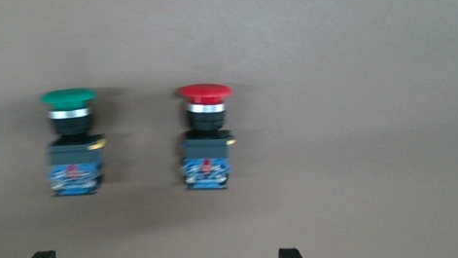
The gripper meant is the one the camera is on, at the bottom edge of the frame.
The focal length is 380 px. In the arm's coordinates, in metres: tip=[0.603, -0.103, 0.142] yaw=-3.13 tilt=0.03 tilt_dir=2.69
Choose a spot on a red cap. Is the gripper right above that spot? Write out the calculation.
Red cap: pixel (200, 93)
Going straight down, the gripper lands at: (173, 168)
Error right in the image ≈ 0.022 m
Error up in the image ≈ 0.063 m
Image right, in the arm's axes = (cos(yaw), sin(yaw)) = (cos(-3.13), sin(-3.13)) = (-1.000, -0.012)
Image up, in the arm's axes = (-sin(yaw), cos(yaw)) = (0.012, -1.000)
Move = error right × image right + error up × image up = 0.022 × (-1.000, -0.012) + 0.063 × (0.012, -1.000) = (-0.021, -0.063) m
Goal = tip + move = (0.603, -0.103) + (-0.021, -0.063) = (0.582, -0.166) m
Length of the move = √((-0.021)² + (-0.063)²) = 0.066 m
Lined up (within 0.02 m)? 0.066 ≥ 0.02, so no
